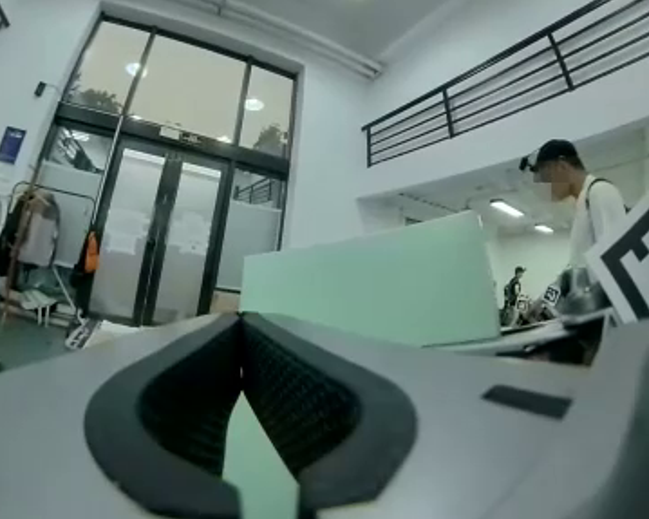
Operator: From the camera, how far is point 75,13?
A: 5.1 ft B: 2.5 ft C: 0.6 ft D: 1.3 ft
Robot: A
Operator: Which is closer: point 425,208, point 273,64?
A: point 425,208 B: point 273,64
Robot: B
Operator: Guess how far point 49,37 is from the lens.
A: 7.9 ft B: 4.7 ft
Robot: B
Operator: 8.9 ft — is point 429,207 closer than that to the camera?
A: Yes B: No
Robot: B
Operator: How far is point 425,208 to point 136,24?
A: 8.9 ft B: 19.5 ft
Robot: B
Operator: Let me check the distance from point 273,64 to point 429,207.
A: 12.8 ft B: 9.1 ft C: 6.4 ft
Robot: A
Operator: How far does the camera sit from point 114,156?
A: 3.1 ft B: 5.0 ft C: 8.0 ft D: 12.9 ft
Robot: C
